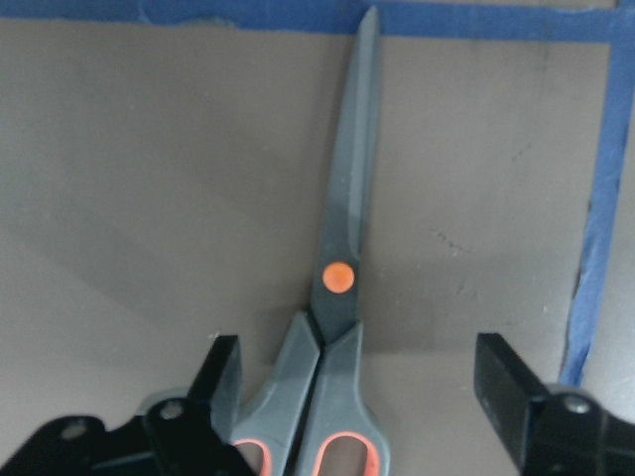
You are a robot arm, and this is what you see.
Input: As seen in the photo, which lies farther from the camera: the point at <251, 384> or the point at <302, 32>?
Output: the point at <251, 384>
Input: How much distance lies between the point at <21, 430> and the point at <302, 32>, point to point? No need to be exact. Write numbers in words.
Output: seventeen centimetres
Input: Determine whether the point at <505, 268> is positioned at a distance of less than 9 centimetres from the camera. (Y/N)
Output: N
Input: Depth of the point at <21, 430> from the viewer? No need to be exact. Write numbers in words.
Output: seventeen centimetres
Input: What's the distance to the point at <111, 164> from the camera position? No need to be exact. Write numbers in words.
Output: fifteen centimetres
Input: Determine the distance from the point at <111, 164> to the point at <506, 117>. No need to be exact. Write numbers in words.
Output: thirteen centimetres
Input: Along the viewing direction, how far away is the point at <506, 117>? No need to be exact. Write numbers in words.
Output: fifteen centimetres
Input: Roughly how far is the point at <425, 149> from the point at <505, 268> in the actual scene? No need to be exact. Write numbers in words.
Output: five centimetres
